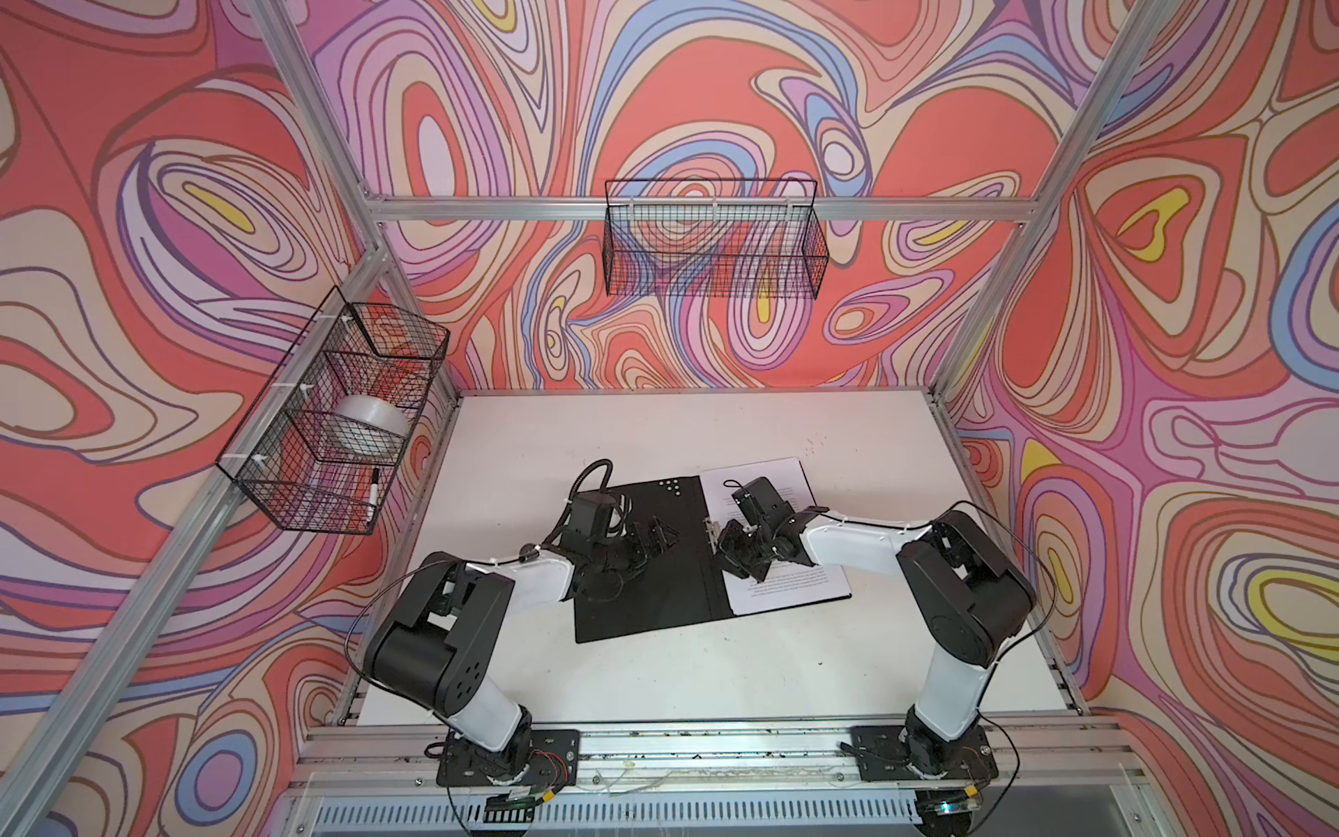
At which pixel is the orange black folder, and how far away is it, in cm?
(687, 585), 91.6 cm
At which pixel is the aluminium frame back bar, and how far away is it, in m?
(786, 209), 0.904 m
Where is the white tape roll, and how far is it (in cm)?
(367, 427), 70.9 cm
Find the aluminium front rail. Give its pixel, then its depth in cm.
(333, 757), 75.7 cm
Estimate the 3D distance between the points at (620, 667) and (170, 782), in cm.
54.4
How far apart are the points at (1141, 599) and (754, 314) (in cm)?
81.2
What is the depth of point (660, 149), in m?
0.874
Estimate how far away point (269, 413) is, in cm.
68.1
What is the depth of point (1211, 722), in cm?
64.2
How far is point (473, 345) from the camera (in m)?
1.170
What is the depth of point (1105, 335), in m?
0.796
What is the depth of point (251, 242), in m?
0.678
